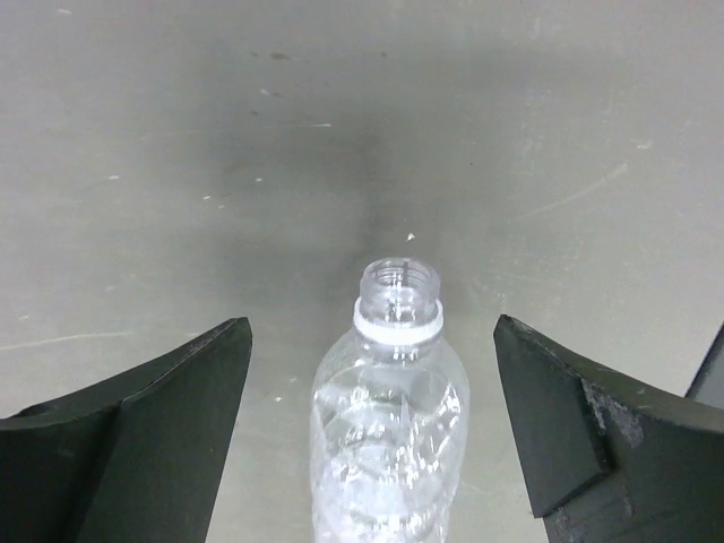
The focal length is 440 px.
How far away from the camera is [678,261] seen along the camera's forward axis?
0.566ft

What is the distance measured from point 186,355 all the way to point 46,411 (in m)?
0.034

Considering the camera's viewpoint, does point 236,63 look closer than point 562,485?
No

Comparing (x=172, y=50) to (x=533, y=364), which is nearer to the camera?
(x=533, y=364)

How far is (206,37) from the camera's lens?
150 mm

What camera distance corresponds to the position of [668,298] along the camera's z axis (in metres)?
0.180

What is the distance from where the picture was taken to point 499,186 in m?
0.165

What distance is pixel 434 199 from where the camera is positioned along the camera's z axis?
6.68 inches

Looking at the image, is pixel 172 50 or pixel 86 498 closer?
pixel 86 498

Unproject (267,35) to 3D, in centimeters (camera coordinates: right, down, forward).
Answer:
(-3.4, -8.0, 14.8)

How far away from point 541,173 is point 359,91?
7.2 centimetres

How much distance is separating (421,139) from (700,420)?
0.394ft

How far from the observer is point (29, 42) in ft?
0.510

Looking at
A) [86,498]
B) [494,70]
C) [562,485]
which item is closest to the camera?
[86,498]

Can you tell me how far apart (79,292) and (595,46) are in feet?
0.765

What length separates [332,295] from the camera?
19.4 cm

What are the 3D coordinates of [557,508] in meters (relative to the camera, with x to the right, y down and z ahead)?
(0.045, 0.056, 0.104)

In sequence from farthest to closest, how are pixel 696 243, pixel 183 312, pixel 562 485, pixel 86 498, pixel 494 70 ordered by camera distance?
pixel 183 312, pixel 696 243, pixel 494 70, pixel 562 485, pixel 86 498

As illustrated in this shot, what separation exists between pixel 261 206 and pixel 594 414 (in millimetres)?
137

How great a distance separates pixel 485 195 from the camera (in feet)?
0.548

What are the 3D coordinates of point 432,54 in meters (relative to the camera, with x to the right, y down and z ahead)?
(0.022, -0.073, 0.147)

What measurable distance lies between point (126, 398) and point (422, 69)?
0.131 meters

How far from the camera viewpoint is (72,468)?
0.066 m
